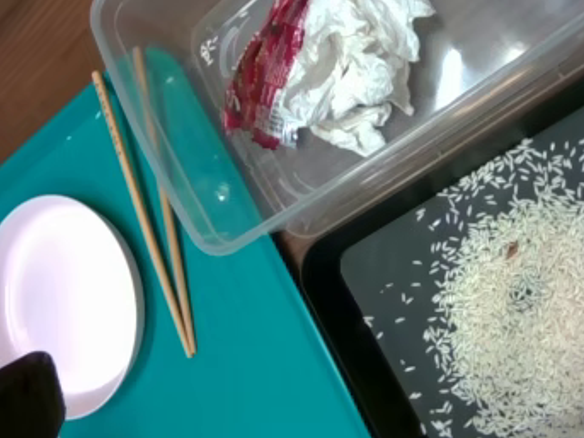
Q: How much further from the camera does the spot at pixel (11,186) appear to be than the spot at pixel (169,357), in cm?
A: 7.9 cm.
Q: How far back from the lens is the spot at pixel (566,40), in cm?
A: 28.9 cm.
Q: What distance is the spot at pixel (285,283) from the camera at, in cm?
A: 39.7 cm.
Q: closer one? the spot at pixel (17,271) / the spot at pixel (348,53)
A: The spot at pixel (348,53).
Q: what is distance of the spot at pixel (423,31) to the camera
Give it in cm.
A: 34.5 cm.
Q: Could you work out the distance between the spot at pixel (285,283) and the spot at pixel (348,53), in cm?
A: 16.6 cm.
